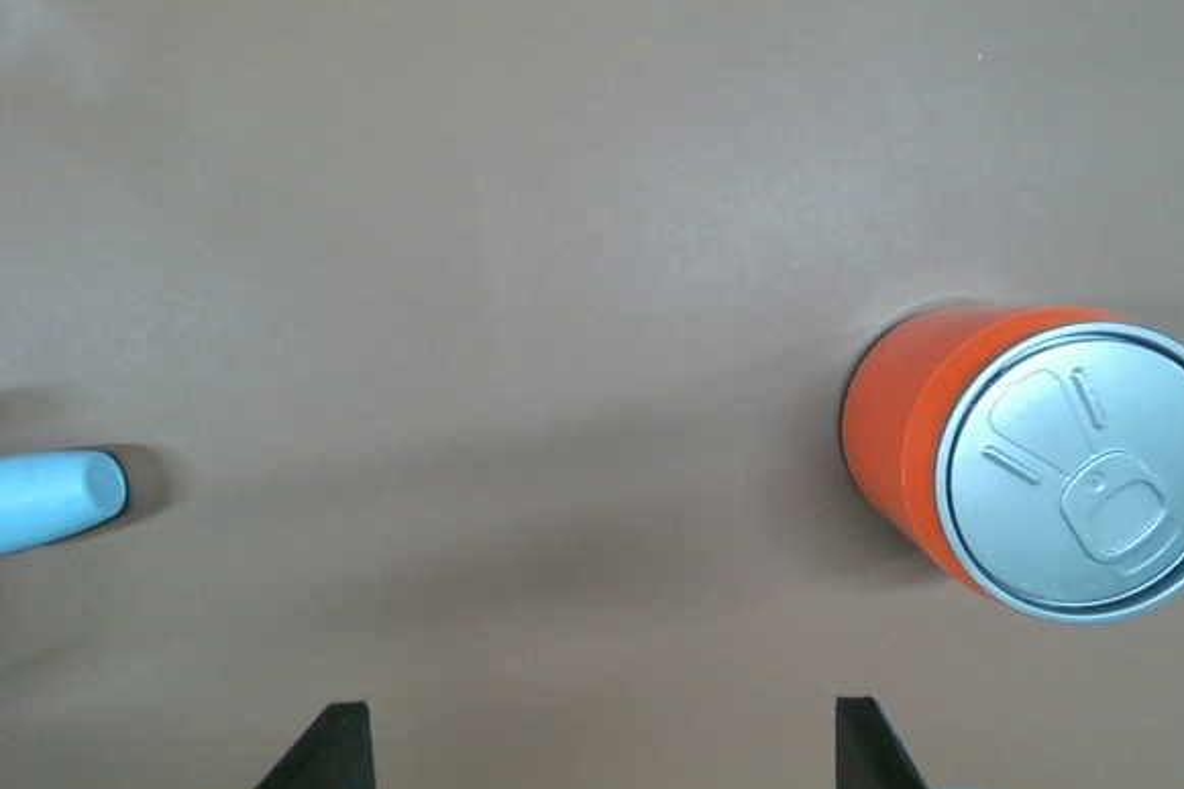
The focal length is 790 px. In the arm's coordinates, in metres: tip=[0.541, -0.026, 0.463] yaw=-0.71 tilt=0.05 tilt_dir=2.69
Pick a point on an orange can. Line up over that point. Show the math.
Orange can: at (1052, 449)
Going straight down, the gripper lands at: (669, 421)
Gap right in the image ~ 0.212 m
Gap up in the image ~ 0.010 m, after correcting for the viewing angle (in raw pixels, the point is below the landing spot)
Image right, in the arm's axes = (cos(yaw), sin(yaw)) = (cos(-0.71), sin(-0.71)) = (0.758, -0.652)
Image up, in the arm's axes = (-sin(yaw), cos(yaw)) = (0.652, 0.758)
Move = gap right * image right + gap up * image up = 0.212 * (0.758, -0.652) + 0.010 * (0.652, 0.758) = (0.167, -0.131) m
Target = tip + move = (0.541, -0.026) + (0.167, -0.131) = (0.708, -0.157) m
Distance to move = sqrt(0.167**2 + (-0.131)**2) = 0.212 m
Already lined up (within 0.02 m)? 0.212 >= 0.02, so no
